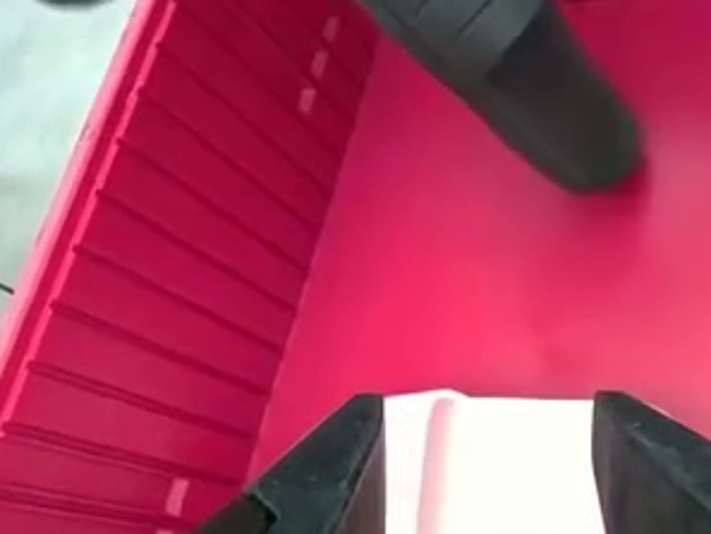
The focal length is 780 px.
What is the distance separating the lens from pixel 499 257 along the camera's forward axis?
1.656 feet

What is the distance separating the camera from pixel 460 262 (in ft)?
1.696

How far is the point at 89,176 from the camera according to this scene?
1.398 feet

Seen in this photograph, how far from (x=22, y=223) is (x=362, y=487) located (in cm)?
250.7

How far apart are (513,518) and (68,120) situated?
92.80 inches

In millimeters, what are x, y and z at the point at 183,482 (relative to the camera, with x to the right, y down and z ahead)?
(-107, 135, 493)

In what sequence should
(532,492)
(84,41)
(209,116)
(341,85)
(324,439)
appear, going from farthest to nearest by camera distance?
(84,41), (341,85), (209,116), (532,492), (324,439)

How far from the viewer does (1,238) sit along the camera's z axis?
2409mm

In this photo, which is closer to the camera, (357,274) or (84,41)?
(357,274)

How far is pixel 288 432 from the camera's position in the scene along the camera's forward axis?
53.5 centimetres

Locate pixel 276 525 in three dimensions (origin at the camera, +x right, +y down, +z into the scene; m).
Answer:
(-0.007, 0.022, 0.067)

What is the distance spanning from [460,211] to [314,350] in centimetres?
14.1

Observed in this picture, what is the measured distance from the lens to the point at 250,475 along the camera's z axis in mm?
539

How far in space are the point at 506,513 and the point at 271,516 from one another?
370mm

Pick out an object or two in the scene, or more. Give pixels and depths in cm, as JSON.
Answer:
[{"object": "slide", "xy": [484, 13], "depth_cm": 37.8}, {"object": "white slides", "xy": [472, 492], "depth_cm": 42.3}]

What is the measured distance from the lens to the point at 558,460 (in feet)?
1.330

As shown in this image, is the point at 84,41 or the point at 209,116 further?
the point at 84,41

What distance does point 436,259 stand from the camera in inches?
20.77
